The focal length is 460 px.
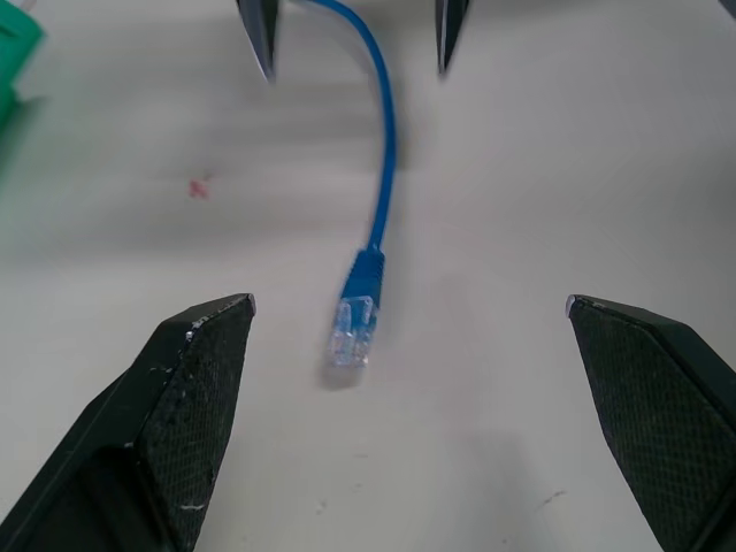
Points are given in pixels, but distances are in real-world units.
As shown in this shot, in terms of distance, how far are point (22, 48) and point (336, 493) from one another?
0.685ft

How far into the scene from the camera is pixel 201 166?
0.605 ft

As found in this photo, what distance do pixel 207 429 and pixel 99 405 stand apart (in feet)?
0.06

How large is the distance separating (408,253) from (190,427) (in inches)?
4.03

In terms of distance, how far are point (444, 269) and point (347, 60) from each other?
11.0 cm

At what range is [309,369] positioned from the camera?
13.3cm

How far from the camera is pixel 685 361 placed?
0.07 m

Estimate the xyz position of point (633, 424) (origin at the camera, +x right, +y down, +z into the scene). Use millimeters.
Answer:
(46, 26, 78)

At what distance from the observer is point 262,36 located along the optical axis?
0.16 m

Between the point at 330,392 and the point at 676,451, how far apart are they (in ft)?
0.28

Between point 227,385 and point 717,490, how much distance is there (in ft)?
0.25

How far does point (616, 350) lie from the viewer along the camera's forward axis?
0.08 m

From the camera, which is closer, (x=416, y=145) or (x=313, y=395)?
(x=313, y=395)

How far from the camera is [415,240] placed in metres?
0.16

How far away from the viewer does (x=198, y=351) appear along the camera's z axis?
0.07 metres

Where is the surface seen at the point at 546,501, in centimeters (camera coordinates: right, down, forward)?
(4.3, 5.4, 10.8)

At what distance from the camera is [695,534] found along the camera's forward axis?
63 millimetres

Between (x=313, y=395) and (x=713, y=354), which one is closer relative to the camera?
(x=713, y=354)

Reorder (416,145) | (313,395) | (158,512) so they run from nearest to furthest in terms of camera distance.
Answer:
(158,512), (313,395), (416,145)

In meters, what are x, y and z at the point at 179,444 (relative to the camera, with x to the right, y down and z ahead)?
(-0.027, 0.024, 0.065)

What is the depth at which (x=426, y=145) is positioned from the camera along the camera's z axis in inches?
7.06

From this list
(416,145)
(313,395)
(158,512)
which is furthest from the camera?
(416,145)

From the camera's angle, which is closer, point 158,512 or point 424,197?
point 158,512
